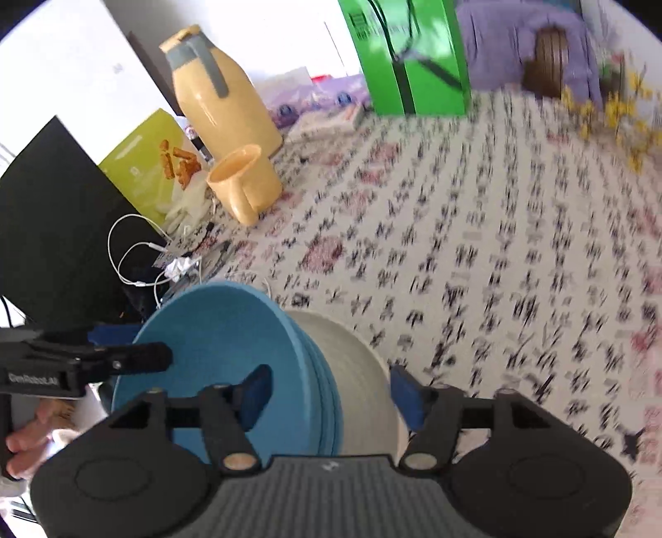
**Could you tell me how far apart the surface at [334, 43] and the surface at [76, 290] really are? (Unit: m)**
approx 2.810 metres

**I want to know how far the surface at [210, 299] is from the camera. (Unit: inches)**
6.8 inches.

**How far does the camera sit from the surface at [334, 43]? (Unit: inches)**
79.0 inches or so.

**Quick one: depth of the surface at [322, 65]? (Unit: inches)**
The depth is 88.9 inches.

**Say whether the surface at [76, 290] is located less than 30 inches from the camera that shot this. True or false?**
true

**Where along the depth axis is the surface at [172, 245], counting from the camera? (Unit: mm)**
Roughly 481 millimetres.

